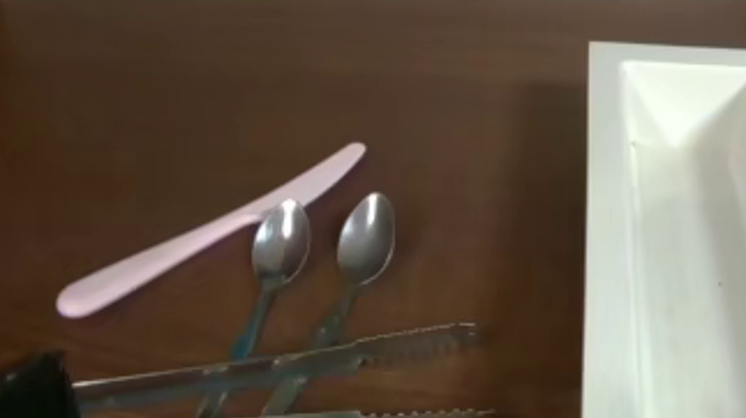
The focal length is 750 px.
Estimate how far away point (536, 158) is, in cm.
42.0
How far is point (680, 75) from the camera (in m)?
0.41
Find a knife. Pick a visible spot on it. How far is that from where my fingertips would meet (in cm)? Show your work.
Where the fingertips would meet: at (427, 390), depth ≈ 9.5 cm
Knife: at (100, 287), depth ≈ 34.6 cm
Ahead = object depth − fingertip depth = 34.6 − 9.5 = 25.1 cm
Right of the fingertips ≈ -15.4 cm
Down from the fingertips ≈ 4.2 cm
Straight-line distance = √(ahead² + right² + down²) = √(25.1² + (-15.4)² + 4.2²) = 29.7 cm
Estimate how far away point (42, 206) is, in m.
0.40
